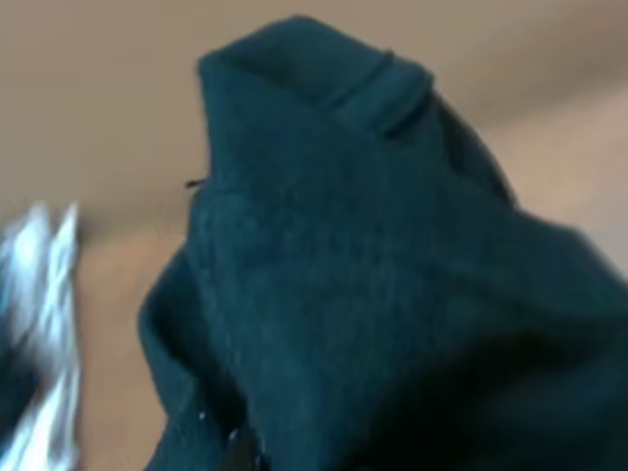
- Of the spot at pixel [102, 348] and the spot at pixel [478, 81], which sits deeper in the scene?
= spot at pixel [102, 348]
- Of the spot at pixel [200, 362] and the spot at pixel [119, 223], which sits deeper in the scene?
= spot at pixel [119, 223]
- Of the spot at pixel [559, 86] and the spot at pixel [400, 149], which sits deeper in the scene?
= spot at pixel [559, 86]
